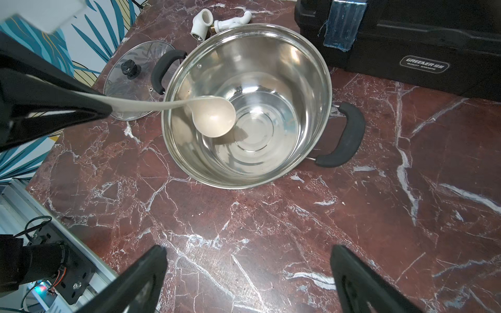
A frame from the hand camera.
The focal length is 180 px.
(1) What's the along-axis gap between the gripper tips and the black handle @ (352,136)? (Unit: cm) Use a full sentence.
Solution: In the pointing direction, the distance still to close between the jaws and the black handle @ (352,136) is 13.0 cm.
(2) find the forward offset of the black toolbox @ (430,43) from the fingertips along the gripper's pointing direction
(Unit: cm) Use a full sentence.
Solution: Counting only the direction the gripper points, the black toolbox @ (430,43) is ahead of the jaw tips by 21.9 cm.
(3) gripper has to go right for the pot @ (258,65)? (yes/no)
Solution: Yes.
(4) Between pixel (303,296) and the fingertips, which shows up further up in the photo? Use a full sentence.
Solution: In the photo, the fingertips appear further up.
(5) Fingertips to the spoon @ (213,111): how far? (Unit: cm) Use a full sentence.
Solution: The straight-line distance between the gripper tips and the spoon @ (213,111) is 28.5 cm.
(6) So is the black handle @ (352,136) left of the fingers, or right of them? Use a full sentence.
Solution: Relative to the end effector, the black handle @ (352,136) falls on the right.
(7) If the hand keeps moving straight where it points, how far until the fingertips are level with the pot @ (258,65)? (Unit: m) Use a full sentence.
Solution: In the pointing direction, the distance still to close between the jaws and the pot @ (258,65) is 0.306 m.
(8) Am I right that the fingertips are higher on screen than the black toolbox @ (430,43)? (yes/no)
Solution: No.
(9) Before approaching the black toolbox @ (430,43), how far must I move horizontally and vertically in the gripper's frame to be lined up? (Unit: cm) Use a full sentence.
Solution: Aligning the claw with the black toolbox @ (430,43) in the gripper's frame takes 25.3 cm to the right and 10.6 cm up.
